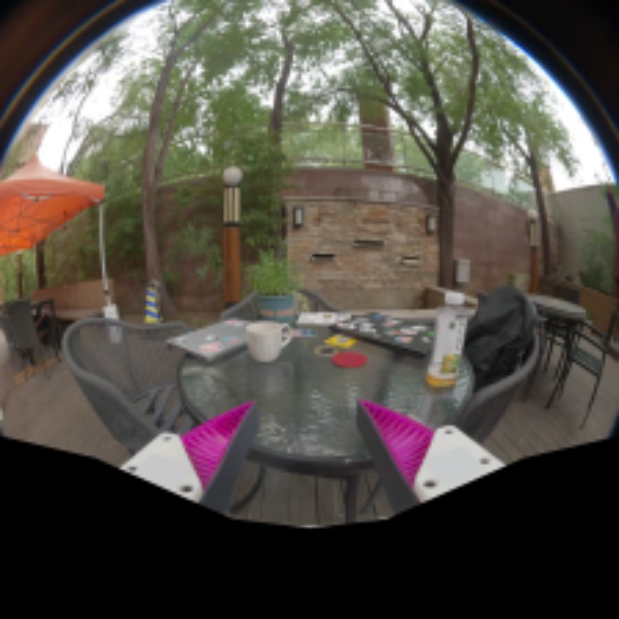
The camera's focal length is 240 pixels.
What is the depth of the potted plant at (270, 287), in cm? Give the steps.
Real span: about 16.3 cm
Edge pixels: (252, 287), (297, 287)
Apparent span = 297 - 252 = 45 px
Depth = focal length * real span / apparent span = 240 * 16.3 / 45 = 86.9 cm
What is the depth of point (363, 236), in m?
3.552
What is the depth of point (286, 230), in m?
3.473
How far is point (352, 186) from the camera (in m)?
3.411
